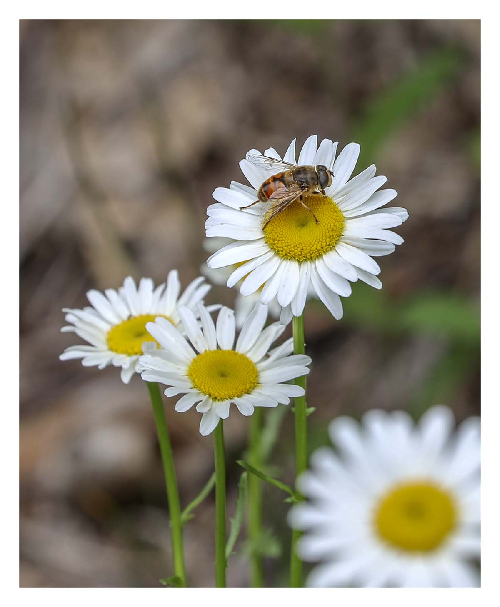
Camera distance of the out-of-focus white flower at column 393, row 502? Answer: 23.0 cm
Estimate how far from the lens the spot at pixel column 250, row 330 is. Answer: 24.1 cm
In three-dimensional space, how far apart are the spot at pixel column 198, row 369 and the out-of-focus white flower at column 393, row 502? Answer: 5.2 cm
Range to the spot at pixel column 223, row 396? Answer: 22.7 cm
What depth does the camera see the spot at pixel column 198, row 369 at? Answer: 23.3 cm
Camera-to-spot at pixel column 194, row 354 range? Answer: 23.7 cm
